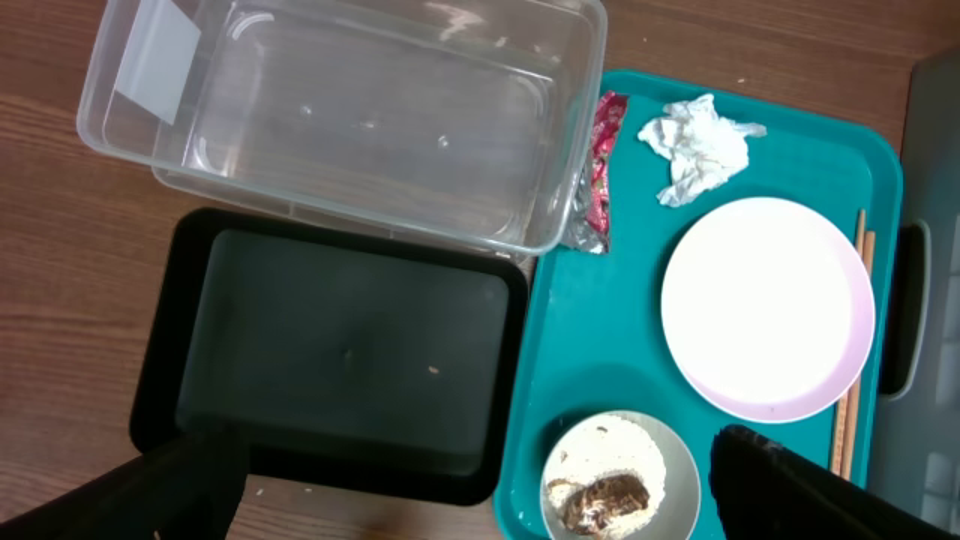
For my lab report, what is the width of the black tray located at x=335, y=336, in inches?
7.8 in
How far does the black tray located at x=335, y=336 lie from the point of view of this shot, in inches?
15.6 in
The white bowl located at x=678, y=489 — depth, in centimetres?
37.9 cm
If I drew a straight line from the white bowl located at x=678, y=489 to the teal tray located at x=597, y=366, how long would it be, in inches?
4.4 in
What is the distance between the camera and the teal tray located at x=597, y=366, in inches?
16.2 in
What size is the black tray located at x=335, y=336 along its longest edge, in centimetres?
27.7 cm
